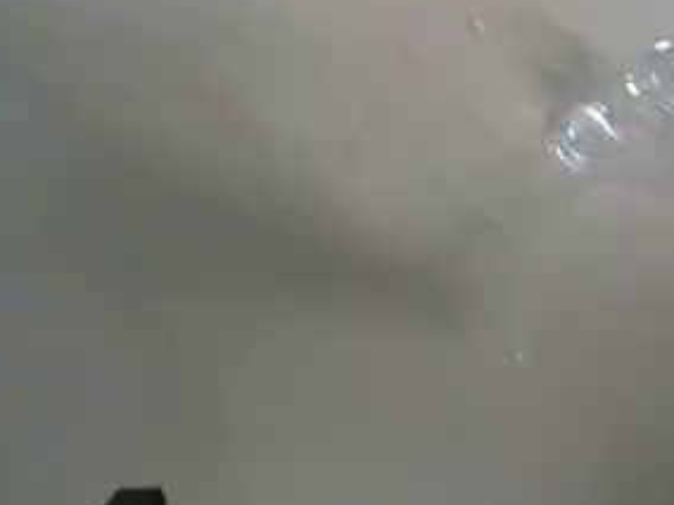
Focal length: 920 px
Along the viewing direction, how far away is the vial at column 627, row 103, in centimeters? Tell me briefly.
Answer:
The vial at column 627, row 103 sits about 34 cm away.
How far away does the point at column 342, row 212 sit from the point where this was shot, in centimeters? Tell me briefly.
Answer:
32 cm, roughly.
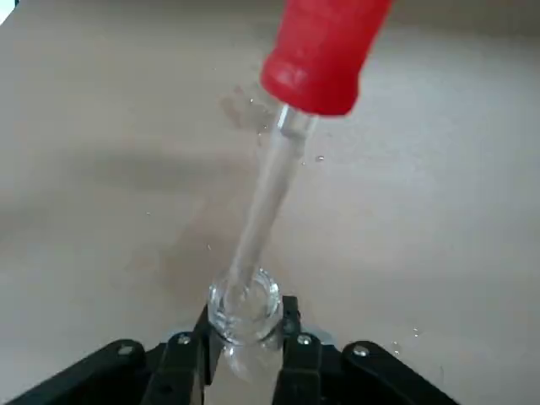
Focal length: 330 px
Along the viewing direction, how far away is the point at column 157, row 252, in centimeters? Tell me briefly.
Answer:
The point at column 157, row 252 sits about 29 cm away.
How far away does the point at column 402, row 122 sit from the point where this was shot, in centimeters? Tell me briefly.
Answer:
36 cm, roughly.
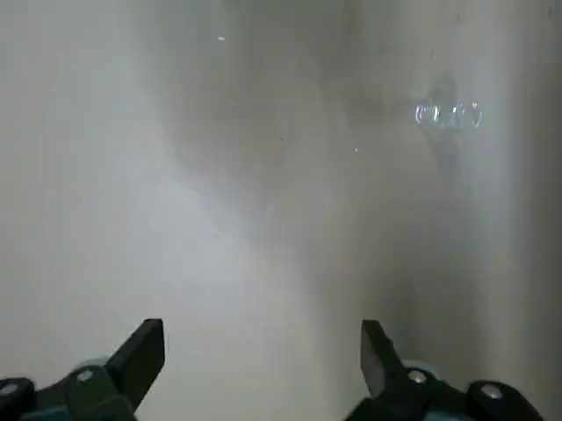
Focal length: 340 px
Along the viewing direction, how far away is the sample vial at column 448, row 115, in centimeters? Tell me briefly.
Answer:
The sample vial at column 448, row 115 sits about 38 cm away.
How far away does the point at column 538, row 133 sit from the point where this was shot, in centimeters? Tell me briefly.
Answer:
40 cm, roughly.
